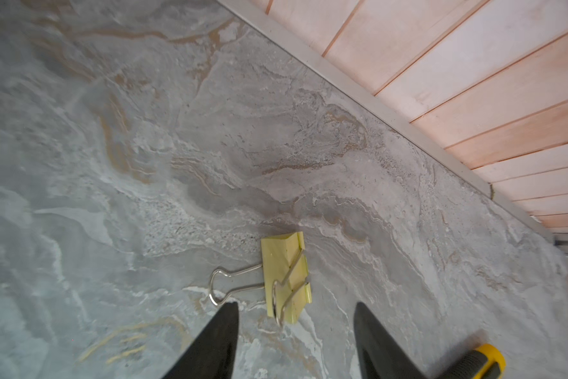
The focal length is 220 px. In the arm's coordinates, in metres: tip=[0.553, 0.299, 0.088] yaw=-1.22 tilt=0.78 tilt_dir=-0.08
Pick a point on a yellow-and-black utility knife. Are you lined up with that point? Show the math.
Yellow-and-black utility knife: pixel (481, 364)
Going straight down, the gripper lands at: (264, 288)
Error right in the image ≈ 0.233 m
Error up in the image ≈ -0.081 m
Image right, in the arm's axes = (cos(yaw), sin(yaw)) = (cos(-1.22), sin(-1.22)) = (0.344, -0.939)
Image up, in the arm's axes = (-sin(yaw), cos(yaw)) = (0.939, 0.344)
Move = error right * image right + error up * image up = 0.233 * (0.344, -0.939) + (-0.081) * (0.939, 0.344) = (0.004, -0.247) m
Goal = tip + move = (0.553, 0.299) + (0.004, -0.247) = (0.557, 0.052) m
Length of the move = sqrt(0.004^2 + (-0.247)^2) = 0.247 m
Lined up (within 0.02 m)? 0.247 >= 0.02, so no
